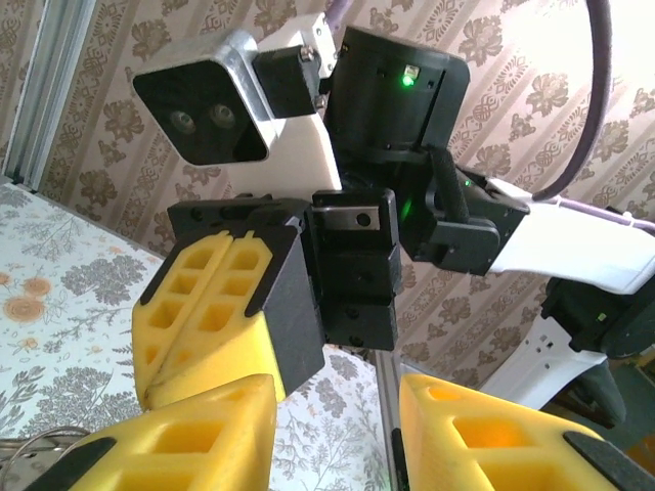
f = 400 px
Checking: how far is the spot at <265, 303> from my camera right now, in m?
~0.120 m
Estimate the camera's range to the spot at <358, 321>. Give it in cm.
~17.0 cm
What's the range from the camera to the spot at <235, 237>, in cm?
~14.7 cm
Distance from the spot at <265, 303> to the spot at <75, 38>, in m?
~0.683 m
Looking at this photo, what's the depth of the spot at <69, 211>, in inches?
~26.4 in
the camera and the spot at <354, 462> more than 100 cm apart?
no
